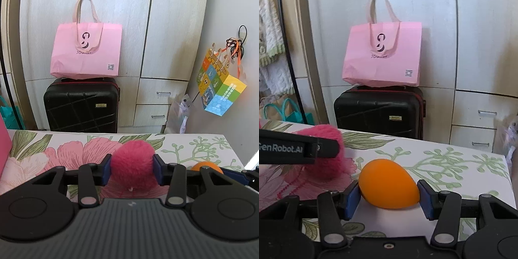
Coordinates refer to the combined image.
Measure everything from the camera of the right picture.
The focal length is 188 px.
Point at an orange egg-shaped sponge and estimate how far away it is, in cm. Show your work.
Position in the image: (387, 186)
Edges: (358, 184), (416, 184)
Size in pixels = 416 − 358 = 58 px
Real size ≈ 4.3 cm
Distance = focal length × real size / size in pixels = 188 × 4.3 / 58 = 13.9 cm
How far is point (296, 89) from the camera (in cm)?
75.0
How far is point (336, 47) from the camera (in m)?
0.81
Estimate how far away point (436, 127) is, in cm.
93.9
